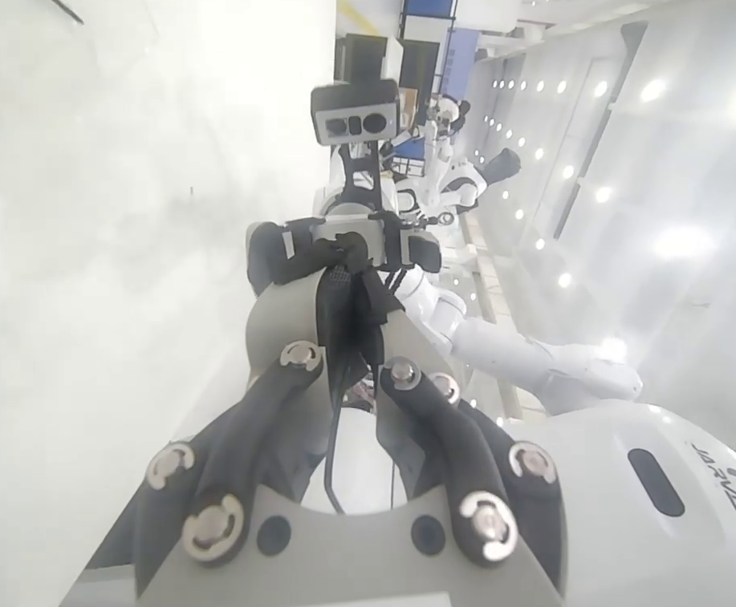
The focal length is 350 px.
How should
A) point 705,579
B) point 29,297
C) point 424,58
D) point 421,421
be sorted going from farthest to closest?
point 424,58 → point 705,579 → point 29,297 → point 421,421

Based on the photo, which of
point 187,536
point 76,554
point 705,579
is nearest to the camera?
point 187,536

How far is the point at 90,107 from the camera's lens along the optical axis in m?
0.19

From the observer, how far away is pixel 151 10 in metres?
0.22

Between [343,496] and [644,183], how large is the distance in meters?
5.94

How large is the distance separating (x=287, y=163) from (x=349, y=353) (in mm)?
468

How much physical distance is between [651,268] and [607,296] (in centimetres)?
72.9

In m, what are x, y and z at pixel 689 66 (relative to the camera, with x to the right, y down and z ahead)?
(3.773, -2.806, 4.125)

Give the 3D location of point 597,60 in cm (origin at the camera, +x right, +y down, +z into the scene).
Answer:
(341.8, -365.3, 519.1)

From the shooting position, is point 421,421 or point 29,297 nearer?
point 421,421

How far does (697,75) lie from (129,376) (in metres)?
6.11

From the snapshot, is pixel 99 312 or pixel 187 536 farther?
pixel 99 312

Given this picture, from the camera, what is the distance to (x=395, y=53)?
2001 millimetres

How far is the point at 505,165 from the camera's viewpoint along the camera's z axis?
230.6 cm

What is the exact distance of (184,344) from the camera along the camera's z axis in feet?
1.10

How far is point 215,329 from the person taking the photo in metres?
0.39

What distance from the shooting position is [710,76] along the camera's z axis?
12.911 feet

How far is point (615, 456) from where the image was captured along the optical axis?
0.41 meters

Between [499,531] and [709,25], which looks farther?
[709,25]

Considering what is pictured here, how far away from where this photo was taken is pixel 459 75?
17.262ft

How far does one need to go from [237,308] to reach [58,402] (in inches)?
8.87

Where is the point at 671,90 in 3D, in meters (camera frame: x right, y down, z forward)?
(3.711, -2.637, 4.309)

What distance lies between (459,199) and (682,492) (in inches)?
82.62
